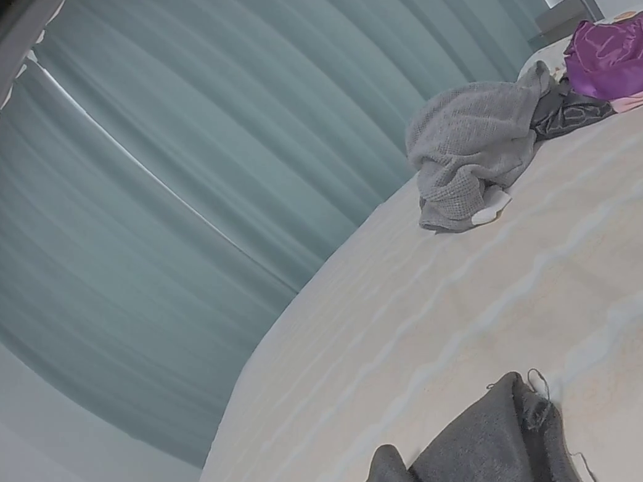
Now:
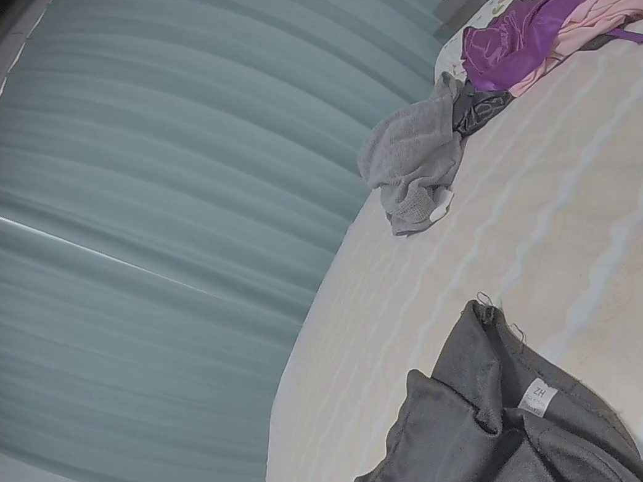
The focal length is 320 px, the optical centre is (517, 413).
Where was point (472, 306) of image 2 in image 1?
[512, 385]
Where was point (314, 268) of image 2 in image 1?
[332, 238]
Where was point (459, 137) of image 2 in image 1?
[535, 137]
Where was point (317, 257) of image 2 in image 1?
[340, 228]
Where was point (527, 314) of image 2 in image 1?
[610, 442]
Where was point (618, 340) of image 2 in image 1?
out of view
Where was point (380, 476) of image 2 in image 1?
out of view
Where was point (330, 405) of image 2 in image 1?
[285, 408]
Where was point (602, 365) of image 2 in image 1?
out of view
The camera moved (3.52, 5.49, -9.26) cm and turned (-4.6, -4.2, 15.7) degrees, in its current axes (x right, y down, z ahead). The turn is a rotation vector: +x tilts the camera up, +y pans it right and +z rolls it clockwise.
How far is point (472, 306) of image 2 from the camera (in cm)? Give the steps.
In image 1: (512, 385)
Lens distortion: small
With the camera's turn undone = (512, 385) rotated by (4.6, 4.2, -15.7) degrees = (524, 358)
Shift in x = 524 - 472 = 52 px
Pixels from centre = 524 - 517 = 7 px
Depth = (focal length * move right - pixels from centre * move ahead) / shift = (320 * 3.52 - 7 * (-9.26)) / 52 = (1126.4 - (-64.82)) / 52 = 1191.22 / 52 = 22.9 cm
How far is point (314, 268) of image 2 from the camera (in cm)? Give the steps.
In image 1: (332, 238)
Lens distortion: too large to triangulate
Depth by eye: about 129.0 cm
